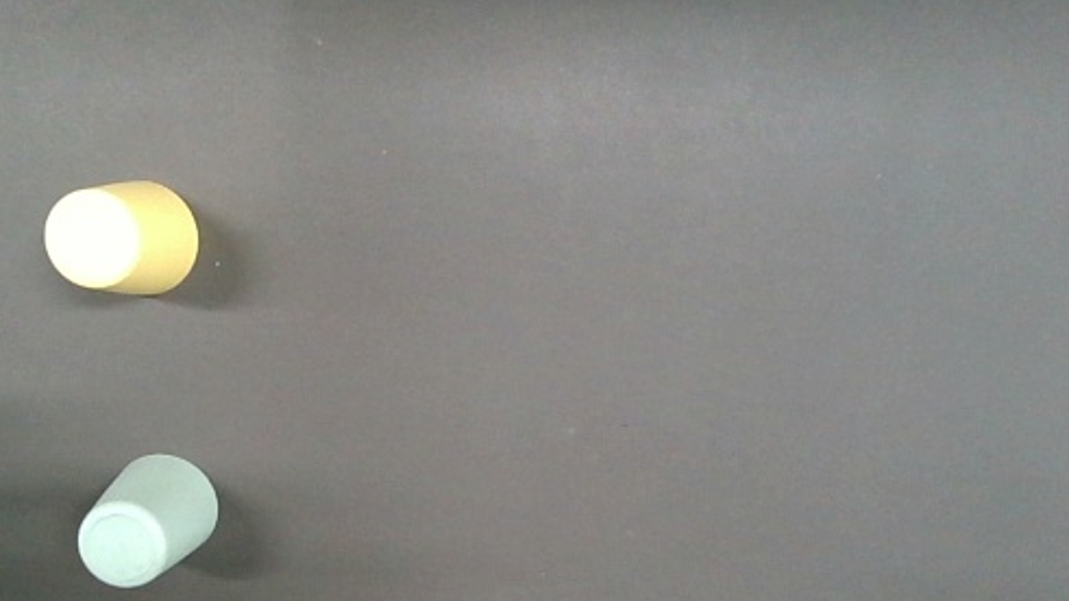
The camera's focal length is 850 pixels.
Operator: For a 4.5 centimeters opening, is the yellow cup near (125,236) narrow enough?
Robot: No
Operator: Can u tell how long the yellow cup near (125,236) is
Robot: 10 centimeters
Operator: What's the z-distance of the yellow cup near (125,236) from the camera?
Robot: 49 centimeters
